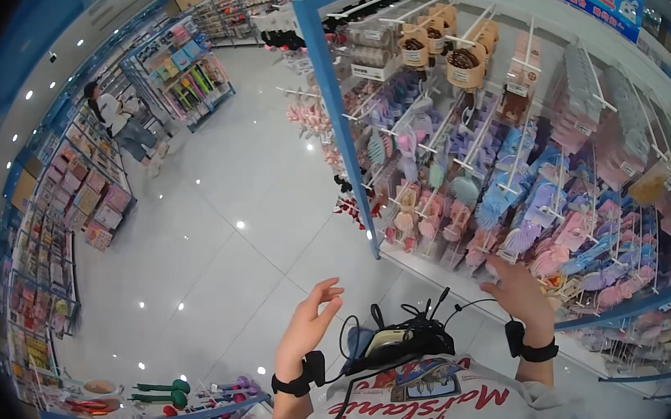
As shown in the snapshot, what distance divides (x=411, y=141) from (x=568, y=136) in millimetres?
381

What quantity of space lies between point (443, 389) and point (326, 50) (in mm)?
588

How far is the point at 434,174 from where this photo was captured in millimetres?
658

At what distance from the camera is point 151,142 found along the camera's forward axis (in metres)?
2.216

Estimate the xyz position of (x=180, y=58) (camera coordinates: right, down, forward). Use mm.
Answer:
(-1765, -1671, 2035)

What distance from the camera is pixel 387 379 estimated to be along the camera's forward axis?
36.1cm

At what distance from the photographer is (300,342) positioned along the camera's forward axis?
0.332 metres

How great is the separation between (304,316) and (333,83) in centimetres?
44.8

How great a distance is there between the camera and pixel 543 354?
0.230 metres

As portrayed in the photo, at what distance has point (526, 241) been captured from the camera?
519 millimetres

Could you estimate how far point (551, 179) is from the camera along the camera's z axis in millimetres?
388

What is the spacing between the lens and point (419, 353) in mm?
437

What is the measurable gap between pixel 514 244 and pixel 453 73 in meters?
0.496

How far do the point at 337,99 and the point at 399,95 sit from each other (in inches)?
10.11

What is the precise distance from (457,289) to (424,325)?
847 mm

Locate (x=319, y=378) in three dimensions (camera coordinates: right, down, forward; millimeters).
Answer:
(-31, 297, 368)

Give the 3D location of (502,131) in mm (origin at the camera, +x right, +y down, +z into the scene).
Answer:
(431, -201, 523)

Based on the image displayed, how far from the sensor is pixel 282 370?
1.052ft
